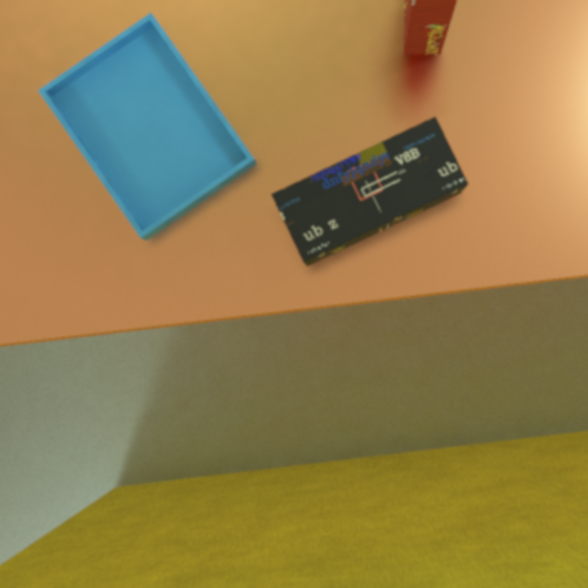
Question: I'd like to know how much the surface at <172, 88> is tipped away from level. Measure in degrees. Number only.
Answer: 0

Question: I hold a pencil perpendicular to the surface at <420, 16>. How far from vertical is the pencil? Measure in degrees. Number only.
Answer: 90

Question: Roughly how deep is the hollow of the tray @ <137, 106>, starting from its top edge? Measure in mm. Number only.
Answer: 16

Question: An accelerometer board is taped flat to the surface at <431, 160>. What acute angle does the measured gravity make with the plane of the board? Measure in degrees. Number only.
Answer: 90

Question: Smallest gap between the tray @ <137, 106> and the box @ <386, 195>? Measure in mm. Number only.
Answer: 45

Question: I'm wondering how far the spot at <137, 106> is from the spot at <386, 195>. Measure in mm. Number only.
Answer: 278

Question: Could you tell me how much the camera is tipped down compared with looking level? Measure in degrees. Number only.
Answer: 85

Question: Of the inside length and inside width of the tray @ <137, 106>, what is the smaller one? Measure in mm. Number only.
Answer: 128

